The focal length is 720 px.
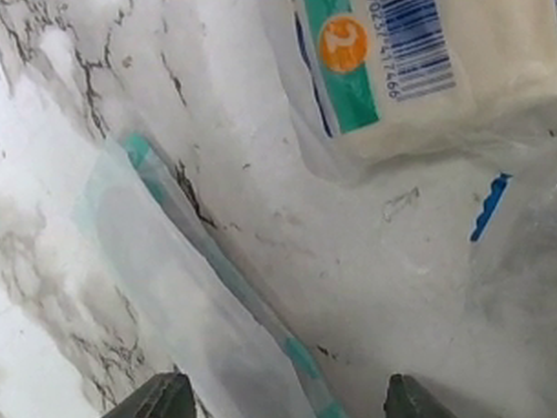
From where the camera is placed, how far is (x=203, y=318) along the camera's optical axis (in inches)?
6.61

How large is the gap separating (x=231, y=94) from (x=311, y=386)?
0.07 m

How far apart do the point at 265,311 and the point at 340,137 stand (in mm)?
45

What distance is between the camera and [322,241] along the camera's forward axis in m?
0.16

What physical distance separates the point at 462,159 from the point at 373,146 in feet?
0.06

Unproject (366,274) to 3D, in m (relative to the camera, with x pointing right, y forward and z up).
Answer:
(0.019, 0.151, -0.014)

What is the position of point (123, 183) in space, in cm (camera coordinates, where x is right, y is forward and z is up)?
(-3.8, 18.0, 0.6)

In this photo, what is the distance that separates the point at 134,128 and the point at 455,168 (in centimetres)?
8.0

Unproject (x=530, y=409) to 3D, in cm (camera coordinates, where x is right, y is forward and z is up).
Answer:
(5.0, 13.5, -3.9)

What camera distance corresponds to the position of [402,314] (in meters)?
0.15

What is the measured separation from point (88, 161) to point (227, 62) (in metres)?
0.05

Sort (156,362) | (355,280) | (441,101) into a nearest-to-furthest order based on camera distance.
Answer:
(441,101), (355,280), (156,362)

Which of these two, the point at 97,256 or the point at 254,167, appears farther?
the point at 97,256

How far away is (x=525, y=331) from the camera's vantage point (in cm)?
13.6

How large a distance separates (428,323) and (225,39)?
0.253 ft

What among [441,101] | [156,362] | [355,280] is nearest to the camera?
[441,101]

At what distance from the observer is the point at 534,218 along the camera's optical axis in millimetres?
108

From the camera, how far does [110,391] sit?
0.19 metres

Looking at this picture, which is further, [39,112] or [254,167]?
[39,112]

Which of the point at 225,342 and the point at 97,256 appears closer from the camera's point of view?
the point at 225,342

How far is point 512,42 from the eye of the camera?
0.12m

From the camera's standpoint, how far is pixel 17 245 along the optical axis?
20.0cm

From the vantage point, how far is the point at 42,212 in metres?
0.20
